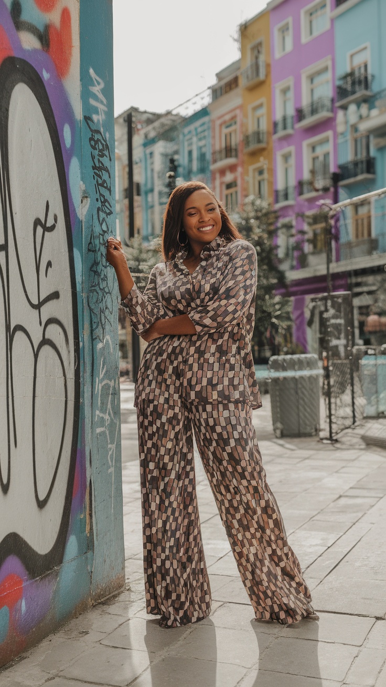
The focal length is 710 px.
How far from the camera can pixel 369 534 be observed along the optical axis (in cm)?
454

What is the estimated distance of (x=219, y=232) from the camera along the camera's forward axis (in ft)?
10.7

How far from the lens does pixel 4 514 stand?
265 cm

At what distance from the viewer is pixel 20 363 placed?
277cm

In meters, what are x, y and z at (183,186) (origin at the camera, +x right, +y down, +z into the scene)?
(-0.04, -0.71, 3.18)

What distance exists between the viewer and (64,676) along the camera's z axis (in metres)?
2.58

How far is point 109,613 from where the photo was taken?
3.26 meters

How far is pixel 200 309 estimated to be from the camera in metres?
2.94

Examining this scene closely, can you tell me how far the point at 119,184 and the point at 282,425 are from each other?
26960 mm

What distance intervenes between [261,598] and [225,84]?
3080 centimetres

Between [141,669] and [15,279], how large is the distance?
1.55 m

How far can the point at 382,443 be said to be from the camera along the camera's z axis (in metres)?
8.73

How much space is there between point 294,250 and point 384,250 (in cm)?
458

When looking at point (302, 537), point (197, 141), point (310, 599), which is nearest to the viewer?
point (310, 599)

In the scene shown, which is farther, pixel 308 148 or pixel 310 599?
pixel 308 148

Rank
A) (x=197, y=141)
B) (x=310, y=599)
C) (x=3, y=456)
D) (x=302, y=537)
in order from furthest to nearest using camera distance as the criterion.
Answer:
(x=197, y=141), (x=302, y=537), (x=310, y=599), (x=3, y=456)

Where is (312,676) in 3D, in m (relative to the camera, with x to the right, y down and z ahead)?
(0.43, 1.20, 2.53)

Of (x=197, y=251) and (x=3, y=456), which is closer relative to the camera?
(x=3, y=456)

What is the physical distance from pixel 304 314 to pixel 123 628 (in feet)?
79.7

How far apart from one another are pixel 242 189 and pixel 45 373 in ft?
91.5

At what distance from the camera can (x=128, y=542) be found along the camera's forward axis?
458cm

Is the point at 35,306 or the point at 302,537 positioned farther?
the point at 302,537

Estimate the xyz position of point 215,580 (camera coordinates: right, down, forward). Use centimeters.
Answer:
(12, 127, 377)
